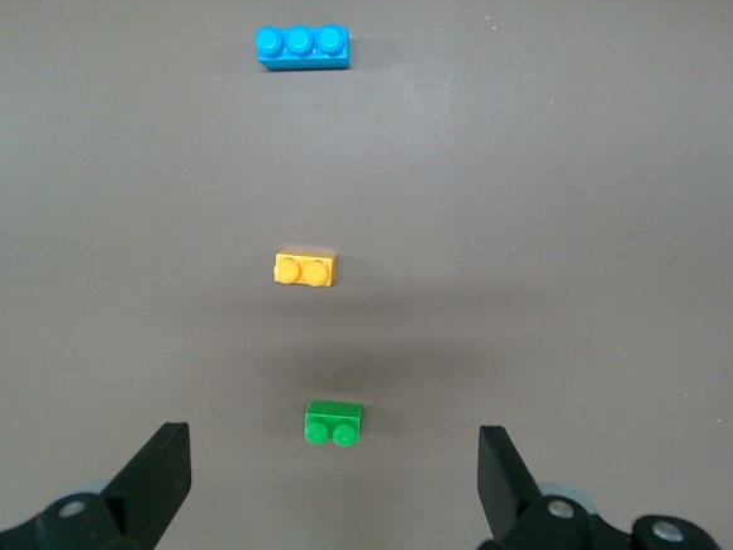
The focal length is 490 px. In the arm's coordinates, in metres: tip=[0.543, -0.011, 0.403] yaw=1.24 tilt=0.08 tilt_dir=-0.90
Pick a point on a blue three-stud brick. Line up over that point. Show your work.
Blue three-stud brick: at (300, 48)
Where the gripper would land: (374, 249)
Offset right in the picture ≈ -0.071 m
Offset up in the picture ≈ 0.216 m
Picture right, in the arm's axes = (cos(yaw), sin(yaw)) = (cos(1.24), sin(1.24)) = (0.325, 0.946)
Picture up, in the arm's axes = (-sin(yaw), cos(yaw)) = (-0.946, 0.325)
Move = offset right × picture right + offset up × picture up = -0.071 × (0.325, 0.946) + 0.216 × (-0.946, 0.325) = (-0.227, 0.003) m
Target = tip + move = (0.543, -0.011) + (-0.227, 0.003) = (0.316, -0.008) m
Distance to move = √((-0.227)² + 0.003²) = 0.227 m
Lined up to begin with (within 0.02 m)? 0.227 ≥ 0.02, so no
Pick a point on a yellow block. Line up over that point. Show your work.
Yellow block: at (296, 268)
Where the gripper would land: (374, 249)
Offset right in the picture ≈ -0.082 m
Offset up in the picture ≈ -0.012 m
Picture right, in the arm's axes = (cos(yaw), sin(yaw)) = (cos(1.24), sin(1.24)) = (0.325, 0.946)
Picture up, in the arm's axes = (-sin(yaw), cos(yaw)) = (-0.946, 0.325)
Move = offset right × picture right + offset up × picture up = -0.082 × (0.325, 0.946) + (-0.012) × (-0.946, 0.325) = (-0.015, -0.081) m
Target = tip + move = (0.543, -0.011) + (-0.015, -0.081) = (0.528, -0.092) m
Distance to move = √((-0.015)² + (-0.081)²) = 0.082 m
Lined up to begin with (within 0.02 m)? 0.082 ≥ 0.02, so no
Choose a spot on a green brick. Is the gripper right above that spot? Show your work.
Green brick: at (328, 420)
Where the gripper would land: (374, 249)
Offset right in the picture ≈ -0.055 m
Offset up in the picture ≈ -0.190 m
Picture right, in the arm's axes = (cos(yaw), sin(yaw)) = (cos(1.24), sin(1.24)) = (0.325, 0.946)
Picture up, in the arm's axes = (-sin(yaw), cos(yaw)) = (-0.946, 0.325)
Move = offset right × picture right + offset up × picture up = -0.055 × (0.325, 0.946) + (-0.190) × (-0.946, 0.325) = (0.162, -0.114) m
Target = tip + move = (0.543, -0.011) + (0.162, -0.114) = (0.705, -0.125) m
Distance to move = √(0.162² + (-0.114)²) = 0.198 m
Lined up (within 0.02 m)? 0.198 ≥ 0.02, so no
